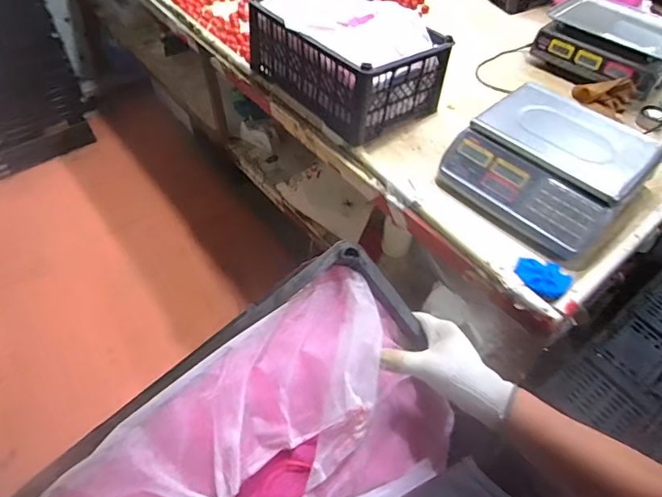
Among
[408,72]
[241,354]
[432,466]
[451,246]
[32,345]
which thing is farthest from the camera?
[32,345]

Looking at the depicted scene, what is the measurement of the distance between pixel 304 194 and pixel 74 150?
145.9 cm

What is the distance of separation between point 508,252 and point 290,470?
0.582 m

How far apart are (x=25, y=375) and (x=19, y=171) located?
1.048 meters

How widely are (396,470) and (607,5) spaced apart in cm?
137.4

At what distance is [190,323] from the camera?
1.646 m

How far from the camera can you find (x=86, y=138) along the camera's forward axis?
7.348 ft

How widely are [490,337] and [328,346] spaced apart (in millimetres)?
759

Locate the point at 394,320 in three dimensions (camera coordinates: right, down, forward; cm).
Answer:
(7.4, 8.3, 54.4)

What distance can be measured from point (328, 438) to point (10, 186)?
2.268m

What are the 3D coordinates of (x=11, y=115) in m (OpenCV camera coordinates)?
(-1.368, -0.575, 2.007)

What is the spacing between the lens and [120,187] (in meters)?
2.101

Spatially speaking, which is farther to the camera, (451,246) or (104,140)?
(104,140)

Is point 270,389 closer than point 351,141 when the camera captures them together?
Yes

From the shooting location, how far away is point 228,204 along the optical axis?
2060mm

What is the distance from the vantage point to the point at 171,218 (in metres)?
1.978

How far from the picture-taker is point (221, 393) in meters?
0.428

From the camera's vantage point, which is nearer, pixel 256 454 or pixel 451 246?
pixel 256 454

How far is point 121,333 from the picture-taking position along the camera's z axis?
168.8 cm

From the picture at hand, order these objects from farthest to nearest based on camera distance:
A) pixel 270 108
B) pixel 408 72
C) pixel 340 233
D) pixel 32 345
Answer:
1. pixel 32 345
2. pixel 340 233
3. pixel 270 108
4. pixel 408 72

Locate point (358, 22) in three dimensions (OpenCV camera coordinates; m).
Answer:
(0.067, -0.538, 1.068)

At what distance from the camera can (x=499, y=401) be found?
46.0 cm

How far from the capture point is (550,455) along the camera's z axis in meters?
0.445
